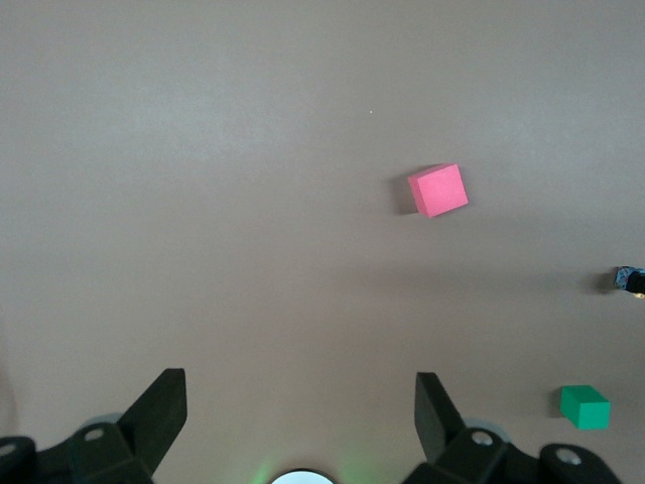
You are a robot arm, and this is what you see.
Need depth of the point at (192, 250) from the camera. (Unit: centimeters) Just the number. 62.8
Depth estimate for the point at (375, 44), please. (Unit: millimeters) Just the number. 566
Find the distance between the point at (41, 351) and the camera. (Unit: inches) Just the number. 26.2
